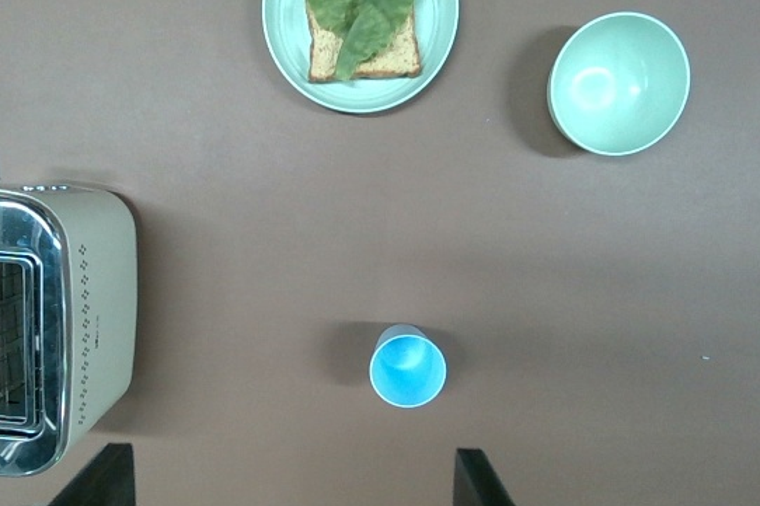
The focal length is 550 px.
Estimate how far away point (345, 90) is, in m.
0.571
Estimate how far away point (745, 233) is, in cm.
60.1
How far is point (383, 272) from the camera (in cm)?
61.5
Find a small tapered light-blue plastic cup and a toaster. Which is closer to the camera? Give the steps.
Small tapered light-blue plastic cup: pixel (407, 367), depth ≈ 60.7 cm
Toaster: pixel (39, 255), depth ≈ 43.8 cm
Compare the depths: 43.8 < 60.7
Closer: toaster
